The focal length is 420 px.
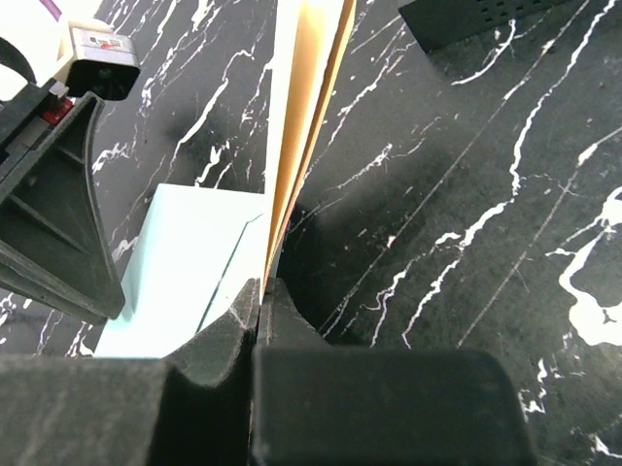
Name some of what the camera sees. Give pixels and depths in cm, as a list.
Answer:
- letter (305,116): 10.5 cm
- envelope (185,263): 22.0 cm

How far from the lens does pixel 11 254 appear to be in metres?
0.187

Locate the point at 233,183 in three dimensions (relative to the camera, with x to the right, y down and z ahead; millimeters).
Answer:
(-40, -26, 218)

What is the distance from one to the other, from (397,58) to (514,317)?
115mm

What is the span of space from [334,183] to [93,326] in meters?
0.185

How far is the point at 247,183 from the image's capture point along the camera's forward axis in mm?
211

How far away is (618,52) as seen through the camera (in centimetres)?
12.9

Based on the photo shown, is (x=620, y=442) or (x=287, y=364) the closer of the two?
(x=287, y=364)

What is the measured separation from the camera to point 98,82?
0.843 feet

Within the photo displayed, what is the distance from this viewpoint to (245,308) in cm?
10.8

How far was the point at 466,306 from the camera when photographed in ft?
0.428

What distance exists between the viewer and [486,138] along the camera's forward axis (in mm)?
145

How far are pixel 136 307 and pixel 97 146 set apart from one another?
0.181 metres

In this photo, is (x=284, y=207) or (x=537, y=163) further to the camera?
(x=537, y=163)

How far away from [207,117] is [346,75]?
3.93 inches

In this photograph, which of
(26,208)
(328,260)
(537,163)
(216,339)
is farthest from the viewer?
(26,208)

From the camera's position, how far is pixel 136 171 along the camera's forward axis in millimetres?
288

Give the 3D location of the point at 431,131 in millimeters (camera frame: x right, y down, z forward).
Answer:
(44, -37, 158)
